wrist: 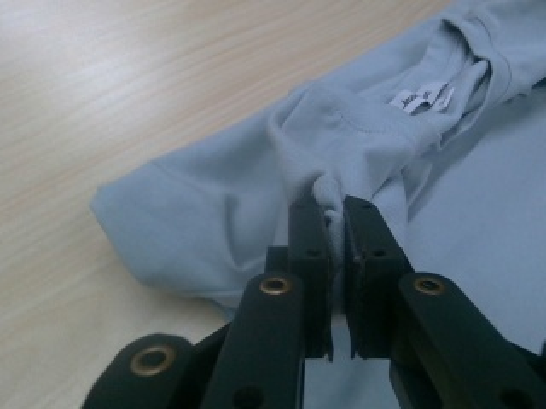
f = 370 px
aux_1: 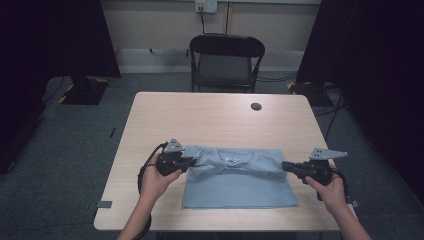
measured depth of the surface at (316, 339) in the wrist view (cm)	8.1
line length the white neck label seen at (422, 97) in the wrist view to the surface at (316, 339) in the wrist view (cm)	18.3
